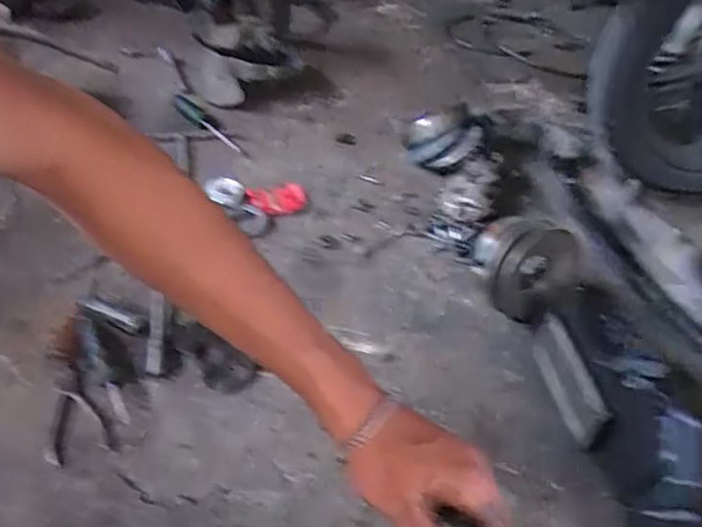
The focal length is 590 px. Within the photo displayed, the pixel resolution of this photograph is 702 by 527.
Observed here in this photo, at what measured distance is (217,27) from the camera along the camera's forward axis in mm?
1215

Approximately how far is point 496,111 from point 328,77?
0.374 metres

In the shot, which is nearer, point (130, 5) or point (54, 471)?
point (54, 471)

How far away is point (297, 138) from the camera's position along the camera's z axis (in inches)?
43.49

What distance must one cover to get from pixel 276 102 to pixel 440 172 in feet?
1.086

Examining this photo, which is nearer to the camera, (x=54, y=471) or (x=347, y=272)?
(x=54, y=471)

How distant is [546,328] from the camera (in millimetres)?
697

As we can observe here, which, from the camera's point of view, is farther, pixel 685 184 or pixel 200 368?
pixel 685 184

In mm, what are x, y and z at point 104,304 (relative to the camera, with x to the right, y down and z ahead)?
(-307, 51, 736)

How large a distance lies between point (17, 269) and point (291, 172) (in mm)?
439

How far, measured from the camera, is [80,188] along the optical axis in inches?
12.62

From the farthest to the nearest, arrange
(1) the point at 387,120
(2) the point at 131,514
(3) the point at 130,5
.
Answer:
1. (3) the point at 130,5
2. (1) the point at 387,120
3. (2) the point at 131,514

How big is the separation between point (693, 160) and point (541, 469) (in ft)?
2.192

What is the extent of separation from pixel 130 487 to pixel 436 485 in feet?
1.238

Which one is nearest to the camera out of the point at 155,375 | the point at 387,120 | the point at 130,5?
the point at 155,375

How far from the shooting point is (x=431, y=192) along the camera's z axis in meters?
0.985

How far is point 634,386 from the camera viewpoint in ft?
2.011

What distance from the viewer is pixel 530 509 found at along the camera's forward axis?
0.615 m

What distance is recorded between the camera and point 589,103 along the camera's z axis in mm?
1123

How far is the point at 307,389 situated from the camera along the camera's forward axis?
35.8 centimetres

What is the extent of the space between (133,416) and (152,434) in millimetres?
29

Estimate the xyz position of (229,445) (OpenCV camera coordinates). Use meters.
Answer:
(-0.129, 0.193, 0.629)

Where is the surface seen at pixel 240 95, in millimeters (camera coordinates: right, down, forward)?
(-209, -317, 1119)
